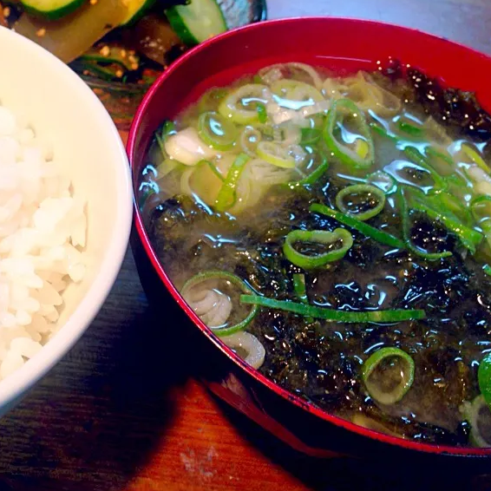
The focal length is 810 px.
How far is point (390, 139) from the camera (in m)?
0.261
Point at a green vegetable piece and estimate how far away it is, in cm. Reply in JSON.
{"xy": [338, 314], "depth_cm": 21.4}
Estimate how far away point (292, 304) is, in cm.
21.5
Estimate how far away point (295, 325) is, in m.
0.213
